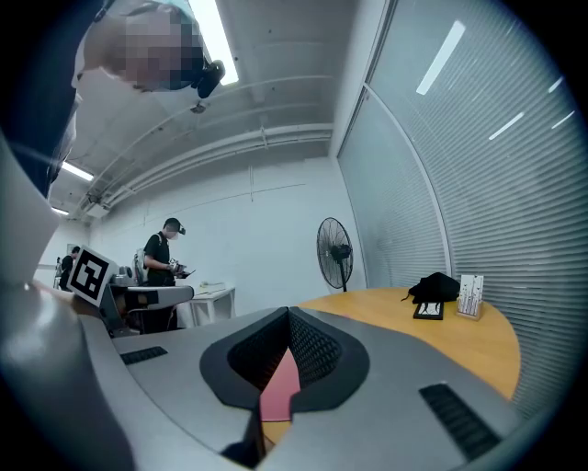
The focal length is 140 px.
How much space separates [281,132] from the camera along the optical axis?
1574mm

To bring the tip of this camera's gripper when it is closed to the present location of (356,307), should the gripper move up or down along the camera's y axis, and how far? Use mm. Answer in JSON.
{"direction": "down", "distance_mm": 282}

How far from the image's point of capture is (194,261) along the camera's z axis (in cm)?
186.4

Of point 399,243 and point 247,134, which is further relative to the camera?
point 247,134

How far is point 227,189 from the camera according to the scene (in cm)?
202.5

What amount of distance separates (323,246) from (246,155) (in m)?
1.995

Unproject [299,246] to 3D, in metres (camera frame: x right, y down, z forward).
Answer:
(0.081, 0.074, 1.851)

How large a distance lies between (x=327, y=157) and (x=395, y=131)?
1486 mm

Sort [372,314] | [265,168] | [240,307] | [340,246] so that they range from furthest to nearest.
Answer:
1. [265,168]
2. [240,307]
3. [340,246]
4. [372,314]

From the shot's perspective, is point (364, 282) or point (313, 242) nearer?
point (364, 282)

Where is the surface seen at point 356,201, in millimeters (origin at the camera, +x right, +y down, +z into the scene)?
(741, -459, 1498)

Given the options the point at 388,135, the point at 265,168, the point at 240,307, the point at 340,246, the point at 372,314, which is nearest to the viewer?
the point at 372,314

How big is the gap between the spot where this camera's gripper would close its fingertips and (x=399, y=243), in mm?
1181

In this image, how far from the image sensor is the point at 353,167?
1.416m

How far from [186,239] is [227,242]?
76.1cm

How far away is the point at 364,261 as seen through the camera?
1.535 meters

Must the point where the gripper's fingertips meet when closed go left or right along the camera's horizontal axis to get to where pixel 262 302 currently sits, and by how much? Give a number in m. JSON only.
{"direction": "left", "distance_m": 0.405}

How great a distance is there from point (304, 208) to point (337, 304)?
1447 mm

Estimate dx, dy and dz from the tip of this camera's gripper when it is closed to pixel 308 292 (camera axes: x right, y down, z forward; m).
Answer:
(0.208, 0.623, 1.656)

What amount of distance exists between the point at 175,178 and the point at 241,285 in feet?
8.169

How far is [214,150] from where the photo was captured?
1.648 meters

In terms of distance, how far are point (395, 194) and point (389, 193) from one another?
74 millimetres

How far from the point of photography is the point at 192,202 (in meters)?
2.017

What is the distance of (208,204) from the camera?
1.996 meters

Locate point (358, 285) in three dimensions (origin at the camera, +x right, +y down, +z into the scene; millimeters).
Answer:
(787, 538, 1533)

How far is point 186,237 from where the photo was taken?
1927 mm
